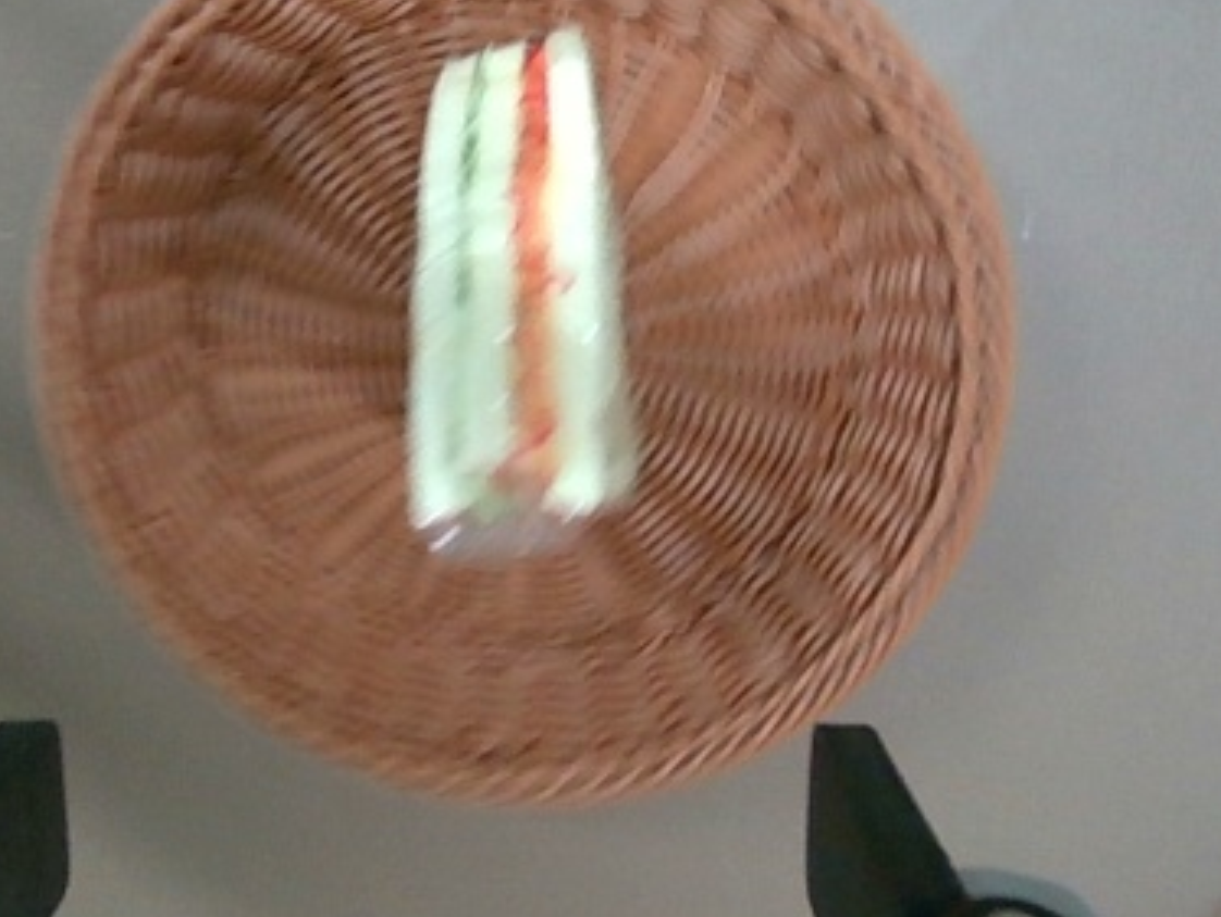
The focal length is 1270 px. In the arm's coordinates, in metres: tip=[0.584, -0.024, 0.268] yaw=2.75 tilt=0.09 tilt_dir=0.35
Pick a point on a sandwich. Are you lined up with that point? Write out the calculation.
Sandwich: at (523, 288)
Where the gripper would land: (530, 407)
Gap right in the picture ~ -0.003 m
Gap up in the picture ~ 0.025 m
Picture right, in the arm's axes = (cos(yaw), sin(yaw)) = (cos(2.75), sin(2.75)) = (-0.924, 0.382)
Picture up, in the arm's axes = (-sin(yaw), cos(yaw)) = (-0.382, -0.924)
Move = gap right * picture right + gap up * picture up = -0.003 * (-0.924, 0.382) + 0.025 * (-0.382, -0.924) = (-0.007, -0.024) m
New position = tip + move = (0.584, -0.024) + (-0.007, -0.024) = (0.577, -0.048) m
Distance to move = sqrt((-0.007)**2 + (-0.024)**2) = 0.025 m
Lined up (within 0.02 m)? 0.025 >= 0.02, so no
